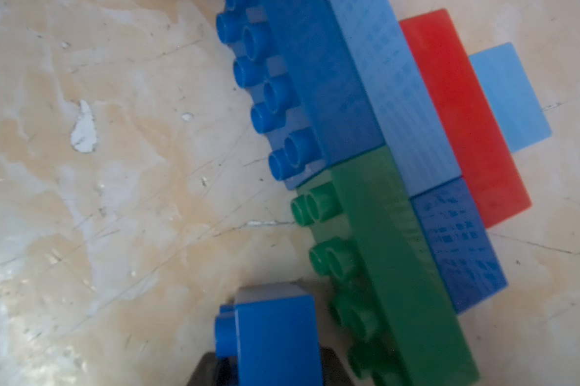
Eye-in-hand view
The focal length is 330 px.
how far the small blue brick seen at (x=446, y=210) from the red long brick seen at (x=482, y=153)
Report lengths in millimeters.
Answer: 24 mm.
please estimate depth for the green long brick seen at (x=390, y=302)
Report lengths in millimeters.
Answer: 87 mm.
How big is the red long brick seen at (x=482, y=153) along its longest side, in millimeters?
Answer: 65 mm.
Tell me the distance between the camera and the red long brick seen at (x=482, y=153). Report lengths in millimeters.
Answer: 103 mm.
